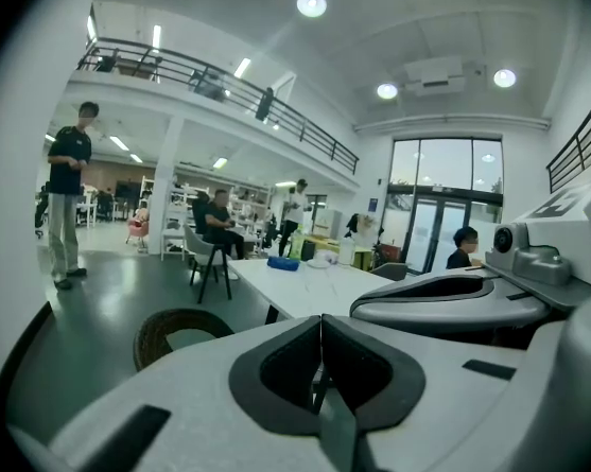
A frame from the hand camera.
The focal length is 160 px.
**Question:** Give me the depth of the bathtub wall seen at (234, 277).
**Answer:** Can't see any bathtub wall.

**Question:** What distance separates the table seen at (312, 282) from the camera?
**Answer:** 66 cm.

